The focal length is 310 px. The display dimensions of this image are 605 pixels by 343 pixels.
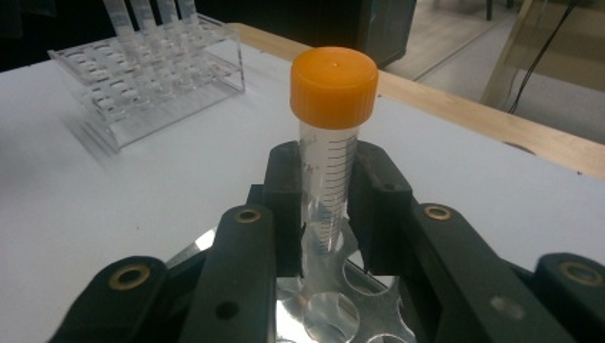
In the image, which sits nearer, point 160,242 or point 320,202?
point 320,202

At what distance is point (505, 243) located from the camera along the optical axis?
0.704 ft

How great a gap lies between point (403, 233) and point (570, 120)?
78.98 inches

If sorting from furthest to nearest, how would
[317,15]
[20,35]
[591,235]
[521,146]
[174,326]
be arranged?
[317,15] > [521,146] > [591,235] > [20,35] > [174,326]

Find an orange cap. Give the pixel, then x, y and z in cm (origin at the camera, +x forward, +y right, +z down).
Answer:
[331, 86], at (5.9, 0.6, -1.6)

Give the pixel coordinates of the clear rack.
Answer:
(143,70)

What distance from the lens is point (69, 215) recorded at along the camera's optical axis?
0.232 metres

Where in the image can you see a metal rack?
[336,315]

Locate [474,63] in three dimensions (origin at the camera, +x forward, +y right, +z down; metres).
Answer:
(2.098, 1.172, -0.733)

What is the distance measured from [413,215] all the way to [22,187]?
0.312m

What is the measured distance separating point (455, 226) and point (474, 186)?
218mm

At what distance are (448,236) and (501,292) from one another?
1.6 centimetres

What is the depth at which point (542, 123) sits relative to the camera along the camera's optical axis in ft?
5.046

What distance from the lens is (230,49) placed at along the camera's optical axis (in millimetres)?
471

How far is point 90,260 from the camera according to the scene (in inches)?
8.04

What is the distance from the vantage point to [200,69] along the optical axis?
1.087 ft

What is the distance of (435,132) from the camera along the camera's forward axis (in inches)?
12.31

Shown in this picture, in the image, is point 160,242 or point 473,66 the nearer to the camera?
point 160,242

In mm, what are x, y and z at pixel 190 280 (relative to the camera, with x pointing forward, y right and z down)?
(65, -24, 23)

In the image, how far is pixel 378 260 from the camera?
8.0cm
